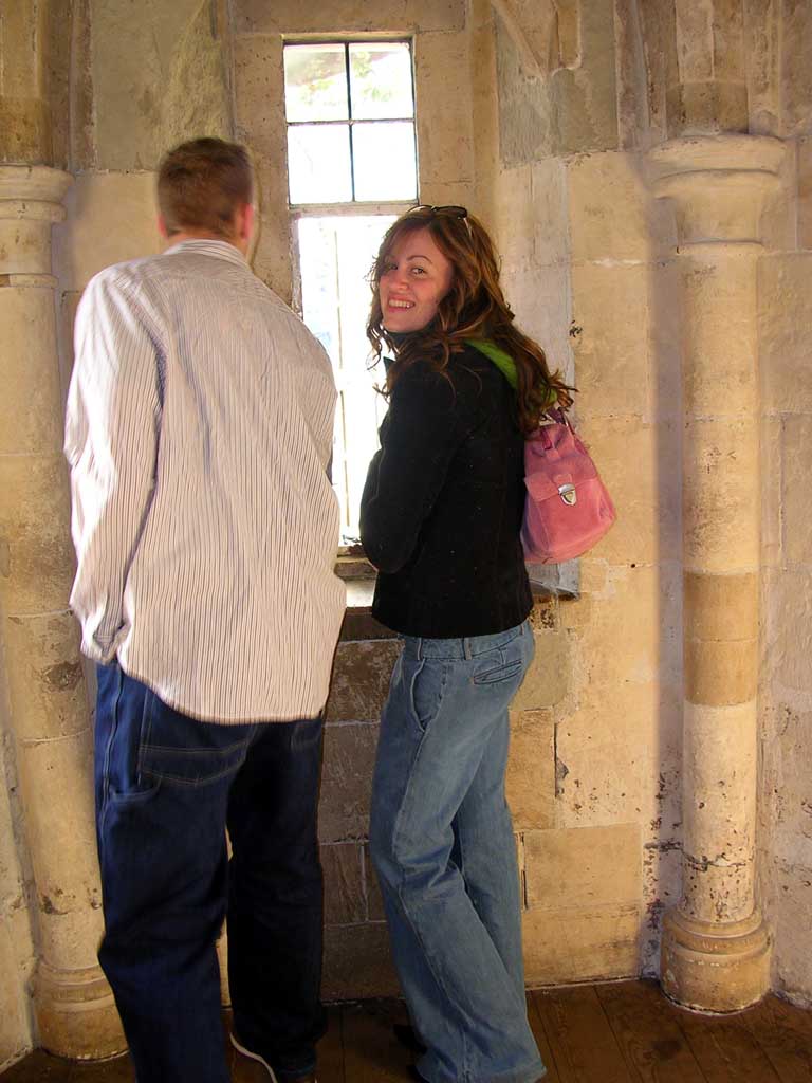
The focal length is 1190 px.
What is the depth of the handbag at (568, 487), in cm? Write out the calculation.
Edge pixels: (559, 411), (553, 564)
Physical size ≈ 29.2 cm
Apparent size = √((559 - 553)² + (564 - 411)²) = 153 px
Depth = focal length · physical size / apparent size = 1190 · 29.2 / 153 = 227.1 cm
